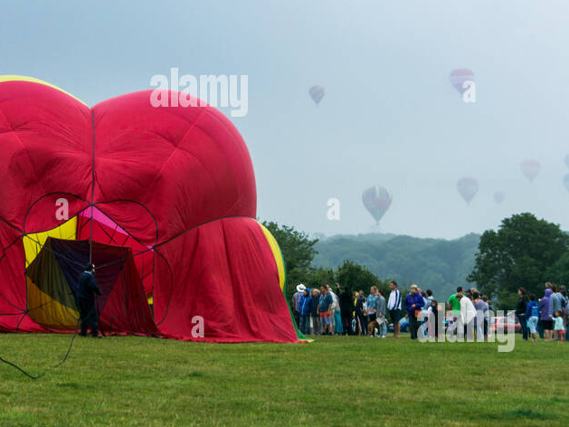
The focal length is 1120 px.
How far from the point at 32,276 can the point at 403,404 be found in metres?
15.8

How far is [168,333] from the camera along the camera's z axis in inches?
1050

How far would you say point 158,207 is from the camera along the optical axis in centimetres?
2751

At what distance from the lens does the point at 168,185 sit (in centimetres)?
2749

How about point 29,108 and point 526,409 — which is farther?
point 29,108

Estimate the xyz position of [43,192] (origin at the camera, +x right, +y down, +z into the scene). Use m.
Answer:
(-5.92, -0.51, 27.19)

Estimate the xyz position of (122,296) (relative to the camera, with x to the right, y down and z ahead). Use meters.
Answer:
(-3.96, 2.02, 27.27)

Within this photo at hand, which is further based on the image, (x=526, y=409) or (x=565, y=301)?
(x=565, y=301)

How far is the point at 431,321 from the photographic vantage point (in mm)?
31419

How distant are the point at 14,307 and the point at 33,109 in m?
5.07

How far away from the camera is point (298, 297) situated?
35.8m

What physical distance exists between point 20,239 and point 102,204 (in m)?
2.19

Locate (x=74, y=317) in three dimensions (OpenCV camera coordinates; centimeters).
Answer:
(-522, 258, 2771)

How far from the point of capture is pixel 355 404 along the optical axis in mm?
13570

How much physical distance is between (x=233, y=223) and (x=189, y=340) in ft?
11.9

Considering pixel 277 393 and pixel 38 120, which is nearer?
pixel 277 393

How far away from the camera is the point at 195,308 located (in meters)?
26.9

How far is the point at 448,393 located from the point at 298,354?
295 inches

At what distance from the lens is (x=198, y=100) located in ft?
97.5

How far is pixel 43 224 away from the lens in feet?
88.9

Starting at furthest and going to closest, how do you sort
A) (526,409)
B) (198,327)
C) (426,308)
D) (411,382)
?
(426,308), (198,327), (411,382), (526,409)

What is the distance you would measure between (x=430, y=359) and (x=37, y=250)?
11.0 m

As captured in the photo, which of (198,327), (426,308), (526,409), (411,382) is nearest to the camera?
(526,409)
